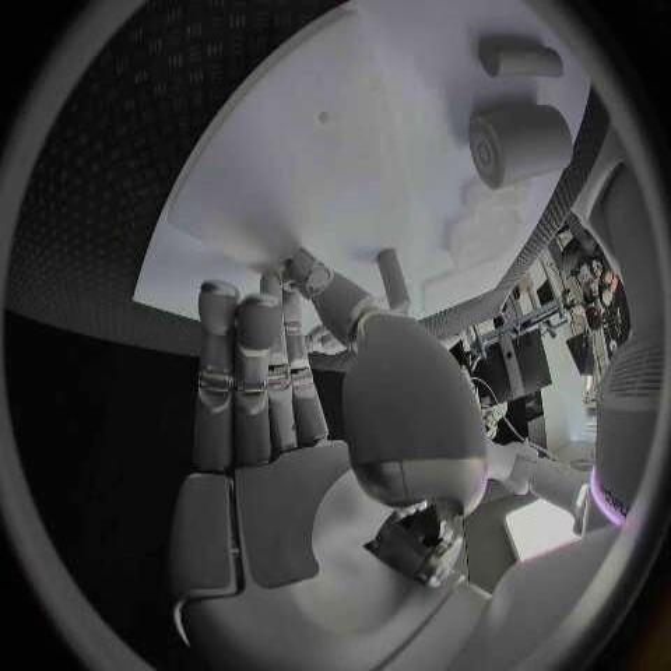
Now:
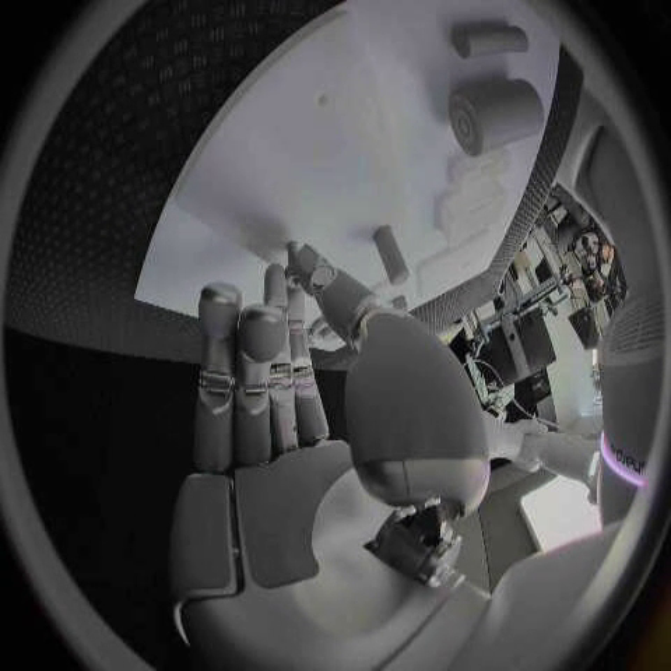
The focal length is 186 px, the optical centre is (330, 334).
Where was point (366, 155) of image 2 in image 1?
[376, 172]
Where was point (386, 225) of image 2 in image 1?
[390, 248]
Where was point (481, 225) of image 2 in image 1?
[490, 251]
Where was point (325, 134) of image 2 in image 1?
[330, 146]
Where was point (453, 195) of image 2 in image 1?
[465, 219]
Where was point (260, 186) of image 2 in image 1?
[258, 195]
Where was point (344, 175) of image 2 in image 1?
[349, 190]
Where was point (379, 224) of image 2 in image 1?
[383, 246]
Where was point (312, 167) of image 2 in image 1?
[315, 179]
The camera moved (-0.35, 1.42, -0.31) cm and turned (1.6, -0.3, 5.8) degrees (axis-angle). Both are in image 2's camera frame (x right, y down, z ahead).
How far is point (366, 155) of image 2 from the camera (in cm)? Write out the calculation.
In image 1: (376, 172)
Lens distortion: too large to triangulate
Depth ≈ 8.7 cm
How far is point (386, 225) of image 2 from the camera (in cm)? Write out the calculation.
In image 1: (390, 248)
Lens distortion: too large to triangulate
Depth ≈ 13.5 cm
